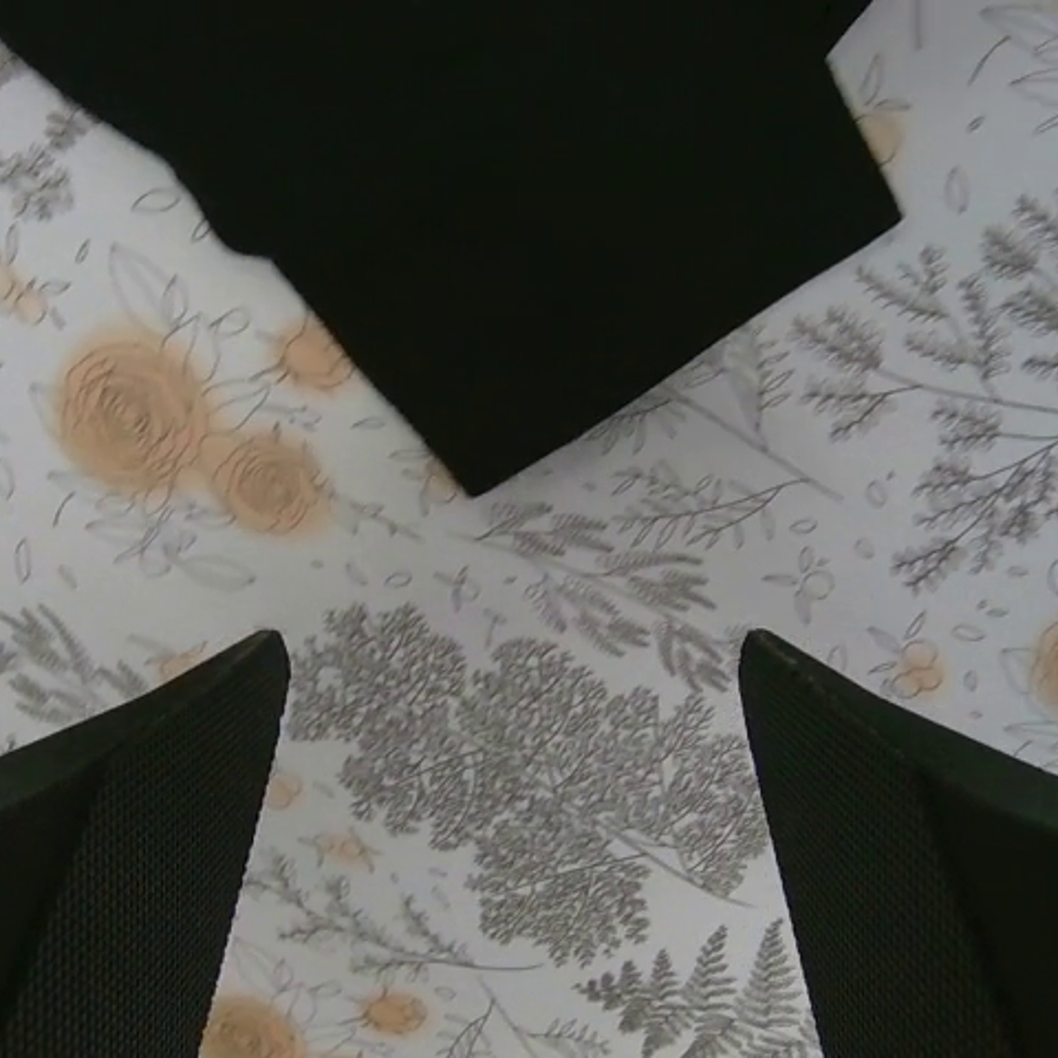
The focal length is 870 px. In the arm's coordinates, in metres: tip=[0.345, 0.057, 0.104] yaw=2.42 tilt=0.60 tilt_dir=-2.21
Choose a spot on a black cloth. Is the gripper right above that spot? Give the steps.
Black cloth: at (534, 199)
Spot straight below the gripper: (532, 518)
Offset right in the image: about 0.000 m
Offset up in the image: about 0.082 m
Image right, in the arm's axes = (cos(yaw), sin(yaw)) = (cos(2.42), sin(2.42)) = (-0.751, 0.661)
Image up, in the arm's axes = (-sin(yaw), cos(yaw)) = (-0.661, -0.751)
Move = offset right * image right + offset up * image up = 0.000 * (-0.751, 0.661) + 0.082 * (-0.661, -0.751) = (-0.054, -0.062) m
Goal = tip + move = (0.345, 0.057) + (-0.054, -0.062) = (0.291, -0.005) m
Length of the move = sqrt((-0.054)^2 + (-0.062)^2) = 0.082 m
Lined up (within 0.02 m)? 0.082 >= 0.02, so no
